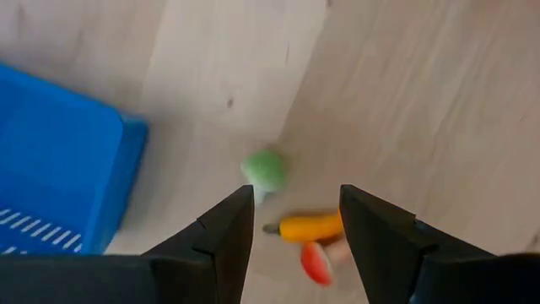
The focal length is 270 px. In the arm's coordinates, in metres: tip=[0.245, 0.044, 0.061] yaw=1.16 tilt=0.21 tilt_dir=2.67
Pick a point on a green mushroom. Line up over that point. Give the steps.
Green mushroom: at (263, 169)
Where the gripper would land: (287, 171)
Error right in the image ≈ -0.015 m
Error up in the image ≈ 0.004 m
Image right, in the arm's axes = (cos(yaw), sin(yaw)) = (cos(1.16), sin(1.16)) = (0.399, 0.917)
Image up, in the arm's axes = (-sin(yaw), cos(yaw)) = (-0.917, 0.399)
Move = error right × image right + error up × image up = -0.015 × (0.399, 0.917) + 0.004 × (-0.917, 0.399) = (-0.010, -0.012) m
Goal = tip + move = (0.245, 0.044) + (-0.010, -0.012) = (0.235, 0.032) m
Length of the move = √((-0.010)² + (-0.012)²) = 0.016 m
Lined up to begin with (within 0.02 m)? 0.016 < 0.02, so yes
